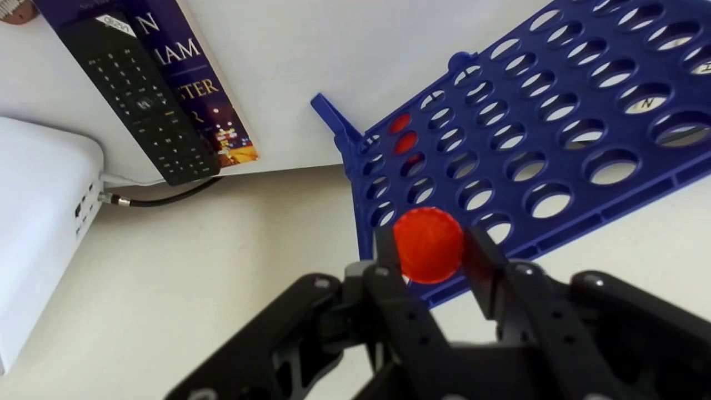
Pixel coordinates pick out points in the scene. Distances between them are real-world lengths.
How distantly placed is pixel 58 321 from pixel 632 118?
1.628ft

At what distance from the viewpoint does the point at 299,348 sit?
10.0 centimetres

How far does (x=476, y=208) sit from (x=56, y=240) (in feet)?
1.150

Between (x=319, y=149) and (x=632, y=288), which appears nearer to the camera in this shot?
(x=632, y=288)

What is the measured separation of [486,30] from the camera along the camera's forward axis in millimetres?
385

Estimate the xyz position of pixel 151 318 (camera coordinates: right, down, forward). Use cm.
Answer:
(-20.0, 11.3, 39.3)

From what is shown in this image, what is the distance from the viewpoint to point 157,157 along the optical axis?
1.226 feet

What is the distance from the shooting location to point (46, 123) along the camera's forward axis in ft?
1.271

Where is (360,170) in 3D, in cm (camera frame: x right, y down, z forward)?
(0.1, -2.7, 35.7)

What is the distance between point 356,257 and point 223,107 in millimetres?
204

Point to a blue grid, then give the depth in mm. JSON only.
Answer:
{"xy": [544, 138], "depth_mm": 250}

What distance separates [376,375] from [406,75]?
0.363 meters

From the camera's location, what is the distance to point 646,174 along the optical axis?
0.198 meters

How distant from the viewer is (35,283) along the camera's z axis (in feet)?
1.094

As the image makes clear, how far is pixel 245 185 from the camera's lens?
532 mm

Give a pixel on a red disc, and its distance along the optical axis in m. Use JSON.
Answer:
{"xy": [426, 247], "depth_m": 0.162}

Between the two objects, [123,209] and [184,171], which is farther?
[123,209]

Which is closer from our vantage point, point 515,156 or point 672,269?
point 515,156

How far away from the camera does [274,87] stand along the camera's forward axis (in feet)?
1.313
